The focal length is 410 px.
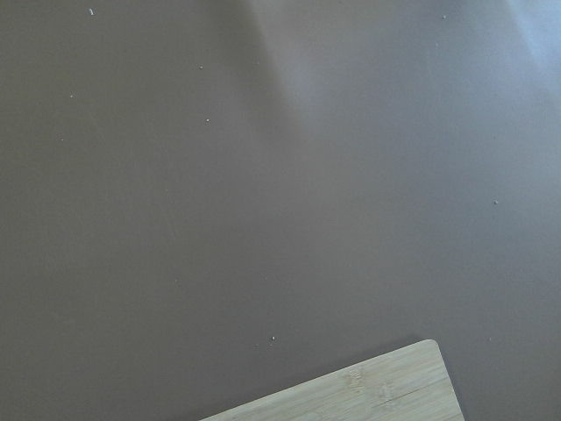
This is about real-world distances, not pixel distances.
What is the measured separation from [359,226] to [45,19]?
36.2 cm

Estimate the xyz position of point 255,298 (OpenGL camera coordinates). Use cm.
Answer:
(-2.2, -7.6, -36.0)

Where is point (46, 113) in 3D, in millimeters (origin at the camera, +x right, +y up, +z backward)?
(-209, 89, -364)

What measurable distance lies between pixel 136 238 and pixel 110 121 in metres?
0.113

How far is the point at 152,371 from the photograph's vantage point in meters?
0.327

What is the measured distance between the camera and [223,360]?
0.341 metres

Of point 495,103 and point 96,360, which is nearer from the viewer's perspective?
point 96,360

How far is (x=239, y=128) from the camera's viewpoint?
400 mm

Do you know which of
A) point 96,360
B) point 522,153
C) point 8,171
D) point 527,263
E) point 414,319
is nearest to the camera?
point 96,360

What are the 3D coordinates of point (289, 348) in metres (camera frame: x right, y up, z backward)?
(0.008, -0.118, -0.355)

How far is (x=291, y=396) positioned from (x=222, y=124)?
25.4 centimetres

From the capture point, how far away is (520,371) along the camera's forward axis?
1.295 feet

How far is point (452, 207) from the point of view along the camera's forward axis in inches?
16.84

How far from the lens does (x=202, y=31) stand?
1.377ft

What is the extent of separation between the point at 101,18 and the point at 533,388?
1.819ft

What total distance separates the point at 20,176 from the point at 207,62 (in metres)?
0.201

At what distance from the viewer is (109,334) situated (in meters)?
0.328

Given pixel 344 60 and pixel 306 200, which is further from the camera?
pixel 344 60

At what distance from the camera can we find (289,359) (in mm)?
352

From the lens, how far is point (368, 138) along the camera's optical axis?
0.429m

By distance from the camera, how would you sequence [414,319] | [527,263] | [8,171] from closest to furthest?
[8,171]
[414,319]
[527,263]

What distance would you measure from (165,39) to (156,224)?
19.1cm

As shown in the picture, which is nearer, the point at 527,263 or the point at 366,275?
the point at 366,275
